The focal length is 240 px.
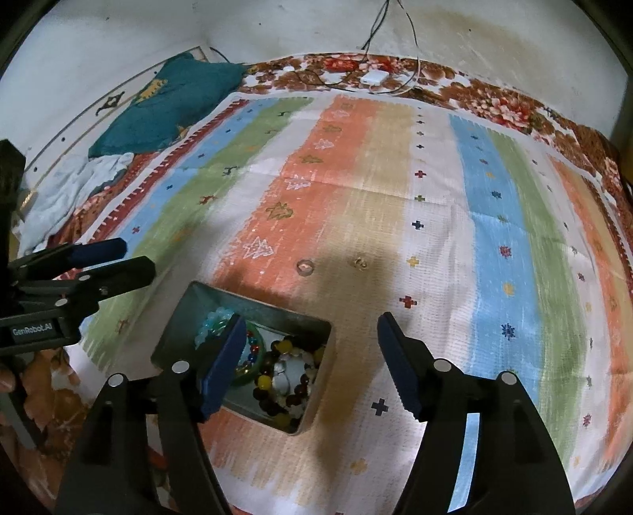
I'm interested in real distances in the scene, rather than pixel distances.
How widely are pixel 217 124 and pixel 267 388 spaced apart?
66.9 cm

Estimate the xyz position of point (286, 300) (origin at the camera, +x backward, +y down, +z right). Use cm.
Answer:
(-26.2, 4.4, -3.2)

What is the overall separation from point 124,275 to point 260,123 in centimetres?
55.1

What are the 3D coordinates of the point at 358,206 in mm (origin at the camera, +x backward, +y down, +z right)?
(-333, -75, 61)

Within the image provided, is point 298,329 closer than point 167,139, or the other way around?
point 298,329

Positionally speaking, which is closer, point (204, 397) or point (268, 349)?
point (204, 397)

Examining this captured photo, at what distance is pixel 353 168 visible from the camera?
38.6cm

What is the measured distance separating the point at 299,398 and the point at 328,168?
13.50 inches

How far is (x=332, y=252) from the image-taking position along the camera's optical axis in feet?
0.96

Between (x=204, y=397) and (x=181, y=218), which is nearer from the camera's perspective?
(x=204, y=397)

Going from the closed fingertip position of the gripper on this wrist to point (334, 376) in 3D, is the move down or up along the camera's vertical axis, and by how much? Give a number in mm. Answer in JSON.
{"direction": "down", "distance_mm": 72}

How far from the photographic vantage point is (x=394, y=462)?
150 mm

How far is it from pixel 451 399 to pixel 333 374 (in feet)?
0.55

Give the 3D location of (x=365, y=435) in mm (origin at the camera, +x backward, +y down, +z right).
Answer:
(-165, 150, 43)

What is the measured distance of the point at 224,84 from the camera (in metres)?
0.68

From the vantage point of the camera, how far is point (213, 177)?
1.355 ft

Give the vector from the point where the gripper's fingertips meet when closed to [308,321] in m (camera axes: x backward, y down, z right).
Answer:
(-0.057, 0.012, -0.006)

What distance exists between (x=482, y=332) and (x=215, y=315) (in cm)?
29.1

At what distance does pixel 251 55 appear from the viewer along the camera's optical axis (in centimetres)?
82.4

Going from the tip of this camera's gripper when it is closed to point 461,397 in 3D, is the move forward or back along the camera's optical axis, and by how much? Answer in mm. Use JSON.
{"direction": "back", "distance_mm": 72}

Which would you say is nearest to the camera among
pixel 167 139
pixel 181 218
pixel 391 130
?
pixel 181 218

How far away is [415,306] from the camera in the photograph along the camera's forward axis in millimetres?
240

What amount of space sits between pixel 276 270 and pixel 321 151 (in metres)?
0.26

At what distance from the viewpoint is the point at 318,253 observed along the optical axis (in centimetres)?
29.3

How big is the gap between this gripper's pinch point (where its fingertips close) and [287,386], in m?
0.11

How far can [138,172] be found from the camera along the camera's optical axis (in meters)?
0.49

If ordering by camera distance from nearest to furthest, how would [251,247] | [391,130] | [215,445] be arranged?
[215,445] → [251,247] → [391,130]
